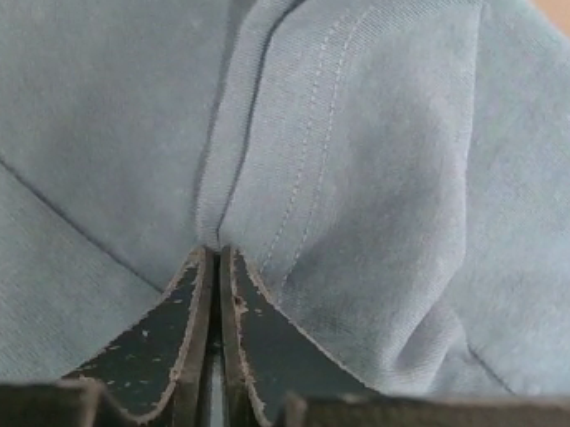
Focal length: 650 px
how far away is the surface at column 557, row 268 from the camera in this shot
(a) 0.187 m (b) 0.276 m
a

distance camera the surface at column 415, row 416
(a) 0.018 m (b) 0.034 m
b

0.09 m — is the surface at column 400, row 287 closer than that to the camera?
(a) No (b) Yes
a

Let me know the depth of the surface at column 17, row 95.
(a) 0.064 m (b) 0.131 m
b

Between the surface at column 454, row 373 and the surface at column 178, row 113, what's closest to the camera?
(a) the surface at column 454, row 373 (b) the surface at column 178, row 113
b

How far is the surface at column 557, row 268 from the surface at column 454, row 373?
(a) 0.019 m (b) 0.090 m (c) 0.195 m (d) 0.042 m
d

